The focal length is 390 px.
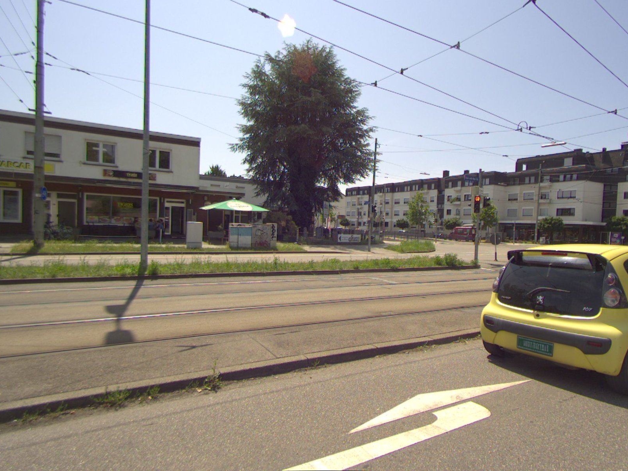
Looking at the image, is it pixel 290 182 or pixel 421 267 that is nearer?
pixel 421 267

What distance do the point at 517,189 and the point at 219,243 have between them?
63.4 metres

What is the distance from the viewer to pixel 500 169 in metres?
72.4

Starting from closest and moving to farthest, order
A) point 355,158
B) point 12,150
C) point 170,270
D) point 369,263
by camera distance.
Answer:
point 170,270
point 369,263
point 12,150
point 355,158

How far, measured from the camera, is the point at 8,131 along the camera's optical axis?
2237cm

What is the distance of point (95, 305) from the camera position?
652cm

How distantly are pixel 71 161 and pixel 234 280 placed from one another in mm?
19589

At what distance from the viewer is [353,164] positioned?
3540cm

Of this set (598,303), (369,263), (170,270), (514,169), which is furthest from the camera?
(514,169)

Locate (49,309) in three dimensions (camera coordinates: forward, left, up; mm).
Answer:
(6314, 4203, -1132)

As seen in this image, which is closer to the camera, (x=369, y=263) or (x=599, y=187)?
(x=369, y=263)

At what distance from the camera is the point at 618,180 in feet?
200

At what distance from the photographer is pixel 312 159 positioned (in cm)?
3947

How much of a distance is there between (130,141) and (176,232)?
6.71 meters

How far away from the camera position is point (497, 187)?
71886 millimetres

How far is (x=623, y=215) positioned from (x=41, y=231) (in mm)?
71119

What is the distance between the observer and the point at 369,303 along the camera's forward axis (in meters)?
7.62

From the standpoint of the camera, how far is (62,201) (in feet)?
85.7

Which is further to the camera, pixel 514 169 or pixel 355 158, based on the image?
pixel 514 169

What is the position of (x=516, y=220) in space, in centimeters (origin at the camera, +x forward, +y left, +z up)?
(6849, -3660, 254)

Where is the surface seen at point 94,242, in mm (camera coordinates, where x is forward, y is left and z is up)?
(19372, 10767, -323)

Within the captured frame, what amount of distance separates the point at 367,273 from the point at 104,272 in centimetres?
737

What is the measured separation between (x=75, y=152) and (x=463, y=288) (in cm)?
2377
